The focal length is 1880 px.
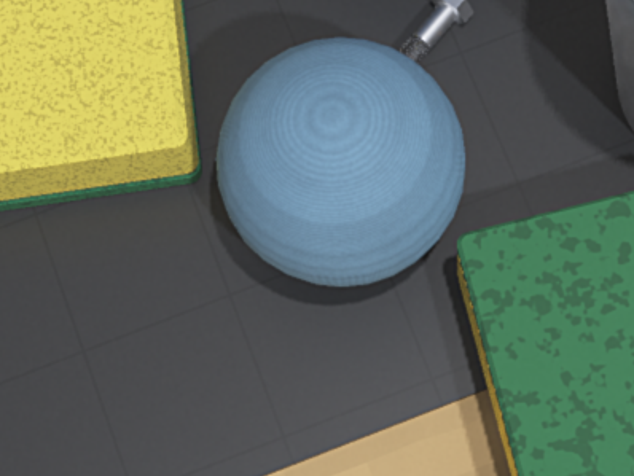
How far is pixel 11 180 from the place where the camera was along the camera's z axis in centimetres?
44.4

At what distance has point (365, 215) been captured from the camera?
1.325 ft

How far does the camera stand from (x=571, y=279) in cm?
41.6

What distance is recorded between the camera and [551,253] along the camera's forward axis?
1.374 ft

